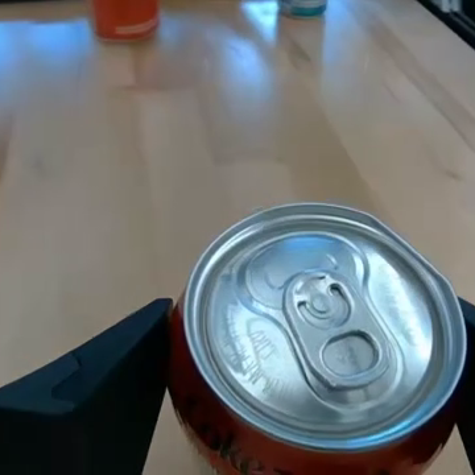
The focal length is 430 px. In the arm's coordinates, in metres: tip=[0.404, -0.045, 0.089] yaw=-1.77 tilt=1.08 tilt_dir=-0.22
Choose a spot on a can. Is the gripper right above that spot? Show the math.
Can: pixel (126, 19)
Spot straight below the gripper: (284, 316)
Error right in the picture ~ -0.116 m
Error up in the picture ~ 0.348 m
Picture right, in the arm's axes = (cos(yaw), sin(yaw)) = (cos(-1.77), sin(-1.77)) = (-0.198, -0.980)
Picture up, in the arm's axes = (-sin(yaw), cos(yaw)) = (0.980, -0.198)
Move = error right * picture right + error up * picture up = -0.116 * (-0.198, -0.980) + 0.348 * (0.980, -0.198) = (0.364, 0.045) m
Target = tip + move = (0.404, -0.045) + (0.364, 0.045) = (0.768, 0.000) m
Length of the move = sqrt(0.364**2 + 0.045**2) = 0.367 m
Lined up (within 0.02 m)? 0.367 >= 0.02, so no
